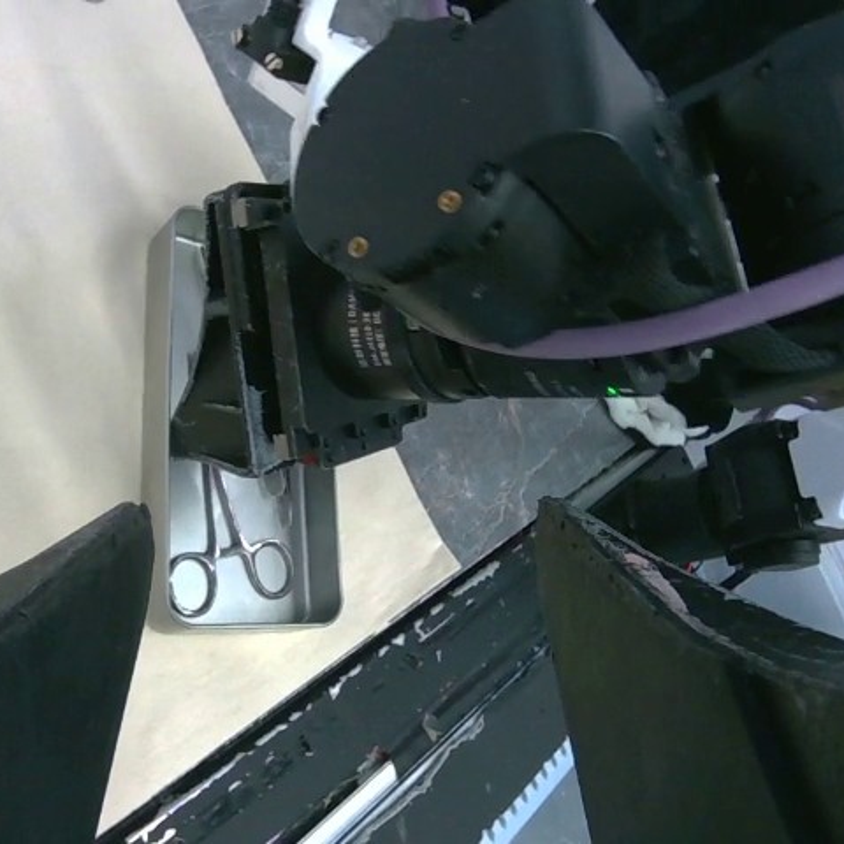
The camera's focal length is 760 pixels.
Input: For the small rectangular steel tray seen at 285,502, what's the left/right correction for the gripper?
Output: 3.0 centimetres to the left
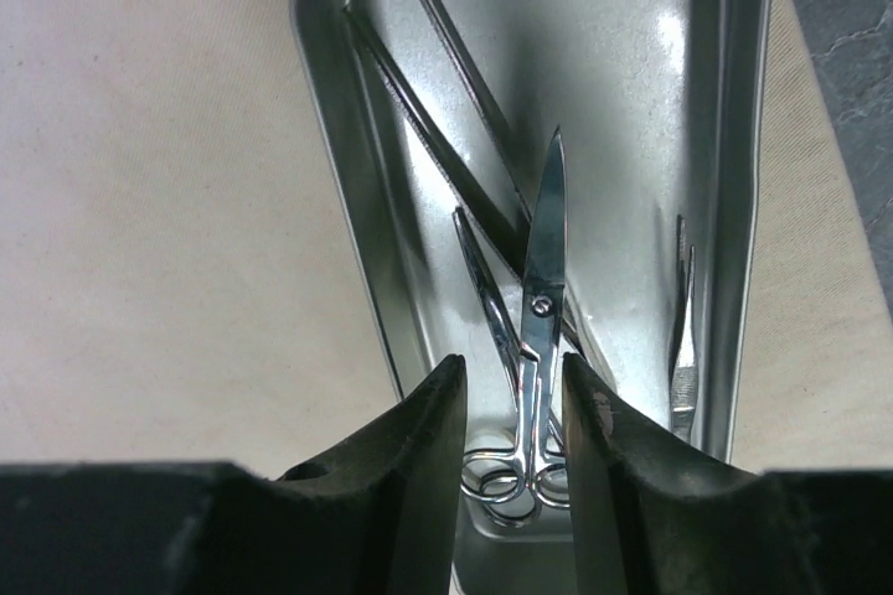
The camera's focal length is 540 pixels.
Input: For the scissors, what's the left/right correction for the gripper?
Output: 0.3 centimetres to the right
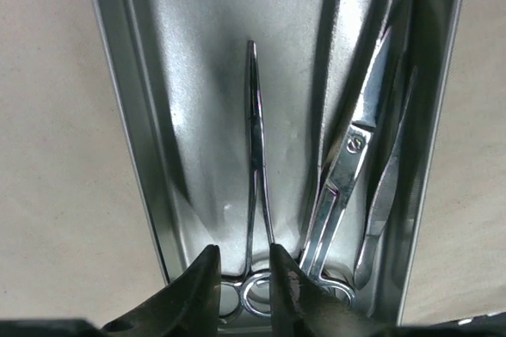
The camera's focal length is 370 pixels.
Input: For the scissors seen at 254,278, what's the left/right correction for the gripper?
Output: 0.5 centimetres to the right
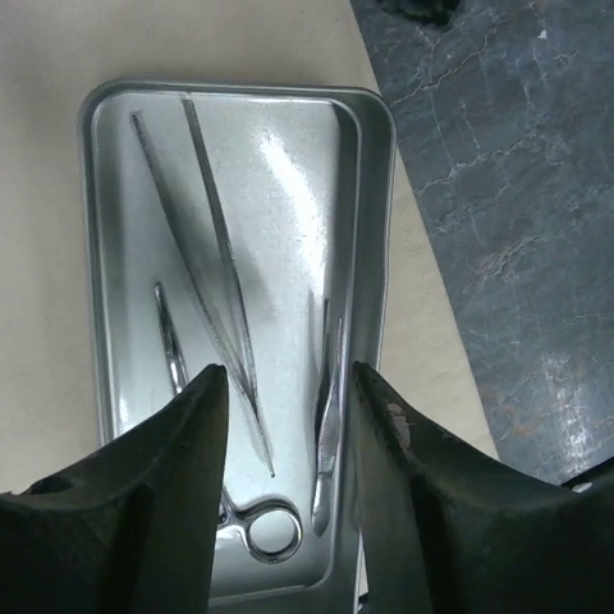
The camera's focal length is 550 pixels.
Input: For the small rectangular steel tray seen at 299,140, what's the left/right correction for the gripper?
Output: 0.4 centimetres to the right
